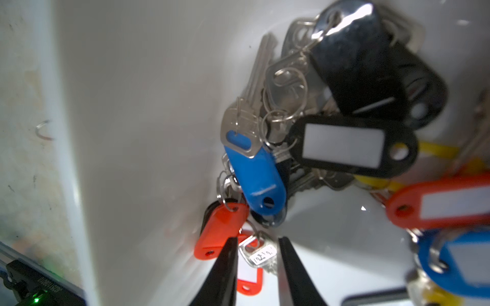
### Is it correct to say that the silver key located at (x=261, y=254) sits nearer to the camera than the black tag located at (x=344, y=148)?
No.

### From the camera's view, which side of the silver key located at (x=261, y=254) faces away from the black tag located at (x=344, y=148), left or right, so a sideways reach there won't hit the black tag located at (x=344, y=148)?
Left.

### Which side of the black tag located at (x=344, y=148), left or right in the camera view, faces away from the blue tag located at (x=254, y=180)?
Right.

